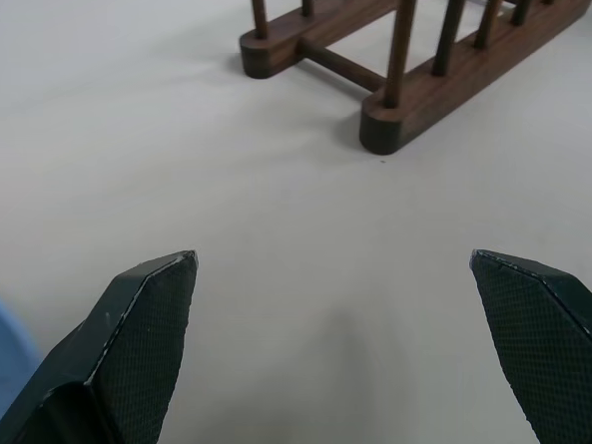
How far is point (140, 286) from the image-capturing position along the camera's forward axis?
0.238 feet

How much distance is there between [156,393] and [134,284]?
21mm

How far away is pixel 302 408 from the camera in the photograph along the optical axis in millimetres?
115

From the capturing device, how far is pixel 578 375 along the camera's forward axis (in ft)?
0.208

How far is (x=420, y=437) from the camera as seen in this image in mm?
106

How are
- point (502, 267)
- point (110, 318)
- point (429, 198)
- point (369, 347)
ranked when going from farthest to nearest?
point (429, 198)
point (369, 347)
point (502, 267)
point (110, 318)

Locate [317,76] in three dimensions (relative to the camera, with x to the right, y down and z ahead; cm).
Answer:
(1.3, -8.8, 23.9)

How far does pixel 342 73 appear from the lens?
0.228m

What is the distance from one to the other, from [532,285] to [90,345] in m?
0.080

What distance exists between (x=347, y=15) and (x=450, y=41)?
0.092 m

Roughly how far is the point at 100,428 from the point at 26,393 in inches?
0.46

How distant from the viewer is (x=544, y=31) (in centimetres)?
24.2

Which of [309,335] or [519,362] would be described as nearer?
[519,362]

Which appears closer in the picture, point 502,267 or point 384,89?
point 502,267

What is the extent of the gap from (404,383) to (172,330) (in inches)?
2.94

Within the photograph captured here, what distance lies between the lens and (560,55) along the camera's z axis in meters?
0.244

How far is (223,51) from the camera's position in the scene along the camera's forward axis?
0.847 feet

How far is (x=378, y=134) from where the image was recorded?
189 mm

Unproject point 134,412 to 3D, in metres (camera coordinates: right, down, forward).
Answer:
(-0.027, 0.032, 0.065)

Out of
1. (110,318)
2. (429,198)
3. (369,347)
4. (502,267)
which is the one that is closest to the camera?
(110,318)

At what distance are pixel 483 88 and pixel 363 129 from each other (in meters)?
0.086

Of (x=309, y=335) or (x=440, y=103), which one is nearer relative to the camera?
(x=309, y=335)

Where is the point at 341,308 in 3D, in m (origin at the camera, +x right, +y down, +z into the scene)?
(0.016, 0.031, 0.139)
